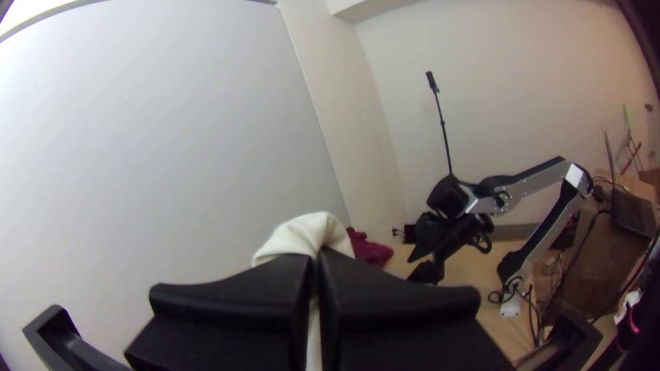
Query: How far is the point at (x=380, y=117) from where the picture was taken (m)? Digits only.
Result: 1.76
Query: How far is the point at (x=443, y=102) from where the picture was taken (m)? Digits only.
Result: 1.53
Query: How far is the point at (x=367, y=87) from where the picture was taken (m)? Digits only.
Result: 1.63
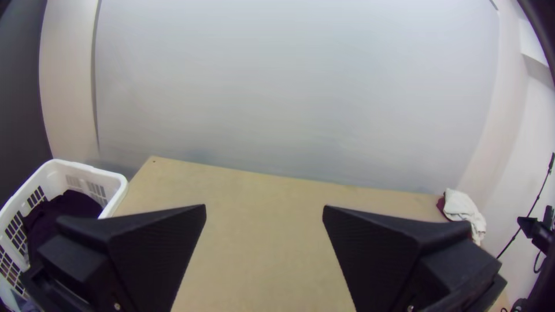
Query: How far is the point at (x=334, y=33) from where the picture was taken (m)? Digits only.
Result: 0.47
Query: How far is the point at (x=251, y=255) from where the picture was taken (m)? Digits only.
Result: 0.32
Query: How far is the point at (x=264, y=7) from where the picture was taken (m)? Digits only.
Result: 0.44
